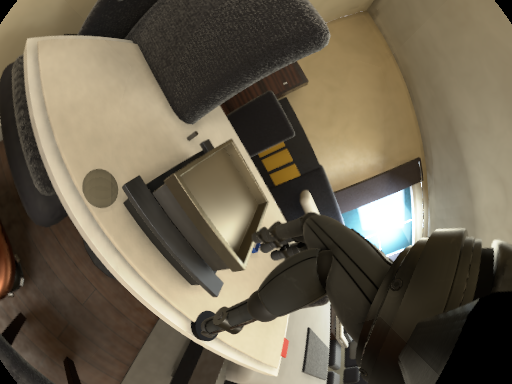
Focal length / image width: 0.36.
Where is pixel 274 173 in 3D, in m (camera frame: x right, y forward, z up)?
(0.252, 2.496, 0.252)

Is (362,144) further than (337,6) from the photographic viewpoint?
Yes

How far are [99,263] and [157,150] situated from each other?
783 mm

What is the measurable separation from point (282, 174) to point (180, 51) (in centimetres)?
214.2

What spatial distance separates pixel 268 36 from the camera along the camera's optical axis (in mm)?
368

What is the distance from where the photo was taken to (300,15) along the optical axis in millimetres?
318

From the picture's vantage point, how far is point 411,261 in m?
0.04

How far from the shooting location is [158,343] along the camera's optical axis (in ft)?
2.39

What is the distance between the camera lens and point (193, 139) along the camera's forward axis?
58.2 centimetres

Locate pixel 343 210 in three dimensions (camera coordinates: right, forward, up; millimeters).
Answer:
(1356, 2631, -287)

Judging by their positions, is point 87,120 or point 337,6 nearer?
point 87,120

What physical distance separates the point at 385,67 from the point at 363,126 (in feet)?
3.09

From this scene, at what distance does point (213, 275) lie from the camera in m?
0.35

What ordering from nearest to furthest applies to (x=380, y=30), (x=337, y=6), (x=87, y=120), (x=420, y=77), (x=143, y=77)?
(x=87, y=120) → (x=143, y=77) → (x=337, y=6) → (x=420, y=77) → (x=380, y=30)

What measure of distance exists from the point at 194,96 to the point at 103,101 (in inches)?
10.84

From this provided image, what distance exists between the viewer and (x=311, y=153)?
2.25 meters

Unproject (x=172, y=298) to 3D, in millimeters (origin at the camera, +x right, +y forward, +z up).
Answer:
(-176, 317, -225)

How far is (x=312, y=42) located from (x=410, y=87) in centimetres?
246.6

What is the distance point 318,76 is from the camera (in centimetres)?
196.6

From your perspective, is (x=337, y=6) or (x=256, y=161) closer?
(x=337, y=6)

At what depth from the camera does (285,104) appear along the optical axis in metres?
2.05

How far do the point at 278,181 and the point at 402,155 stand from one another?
1.95 m

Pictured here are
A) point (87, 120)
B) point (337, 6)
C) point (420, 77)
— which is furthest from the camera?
point (420, 77)
